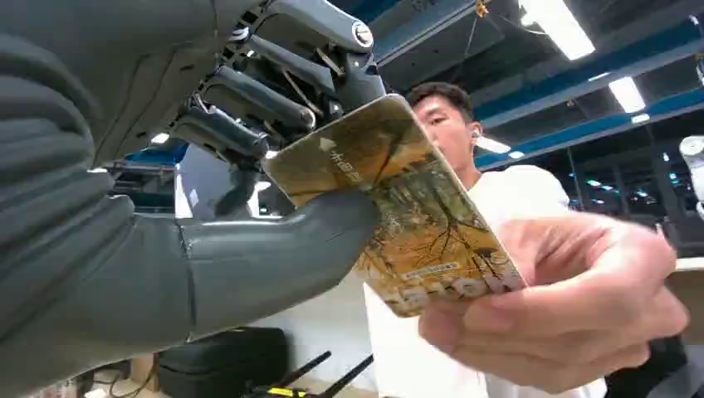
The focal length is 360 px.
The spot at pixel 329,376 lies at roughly 0.653 metres from the camera.
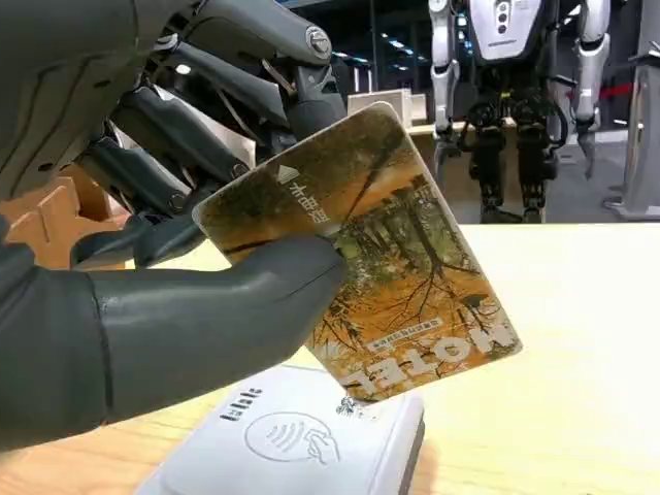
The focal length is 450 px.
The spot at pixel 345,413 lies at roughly 0.187 metres from the camera.
